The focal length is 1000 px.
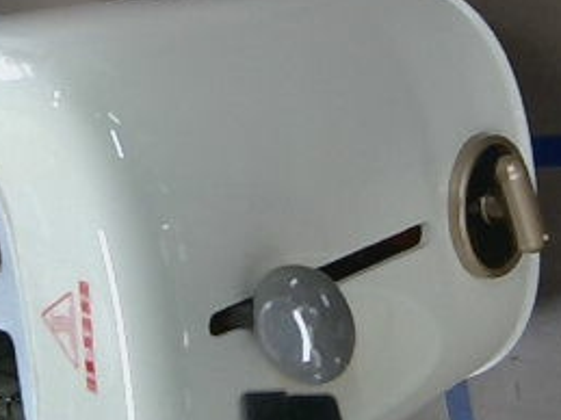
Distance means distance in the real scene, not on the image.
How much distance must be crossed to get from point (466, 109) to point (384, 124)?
0.04 meters

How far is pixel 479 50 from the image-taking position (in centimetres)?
29.3

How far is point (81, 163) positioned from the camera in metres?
0.20

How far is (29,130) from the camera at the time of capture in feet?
0.69

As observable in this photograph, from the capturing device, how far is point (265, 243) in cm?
21.7

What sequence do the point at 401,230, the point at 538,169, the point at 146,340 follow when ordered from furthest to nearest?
the point at 538,169 → the point at 401,230 → the point at 146,340

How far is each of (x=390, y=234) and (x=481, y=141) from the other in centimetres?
4.5

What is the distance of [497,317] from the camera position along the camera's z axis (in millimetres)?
296

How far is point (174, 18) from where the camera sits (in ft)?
0.77

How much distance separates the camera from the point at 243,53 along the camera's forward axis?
231mm

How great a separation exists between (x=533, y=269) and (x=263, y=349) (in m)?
0.12

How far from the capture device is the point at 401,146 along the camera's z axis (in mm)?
255

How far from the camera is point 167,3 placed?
250mm

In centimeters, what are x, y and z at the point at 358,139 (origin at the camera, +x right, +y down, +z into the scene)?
(1.9, -1.7, 24.4)

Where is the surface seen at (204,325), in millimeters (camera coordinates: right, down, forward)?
(-15, 23, 207)

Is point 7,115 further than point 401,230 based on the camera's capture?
No

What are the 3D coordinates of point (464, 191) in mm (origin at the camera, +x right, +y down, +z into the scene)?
(48, -5, 267)

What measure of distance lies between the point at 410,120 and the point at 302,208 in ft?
0.16

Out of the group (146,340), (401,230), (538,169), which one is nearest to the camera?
(146,340)

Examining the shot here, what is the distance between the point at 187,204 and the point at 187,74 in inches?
1.20

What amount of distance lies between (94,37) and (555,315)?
0.19 metres

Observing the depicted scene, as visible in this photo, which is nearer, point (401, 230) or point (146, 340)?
point (146, 340)

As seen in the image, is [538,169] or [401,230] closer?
[401,230]
